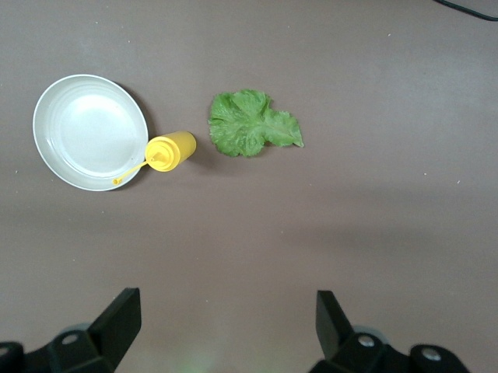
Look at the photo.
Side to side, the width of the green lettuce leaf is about 14 centimetres.
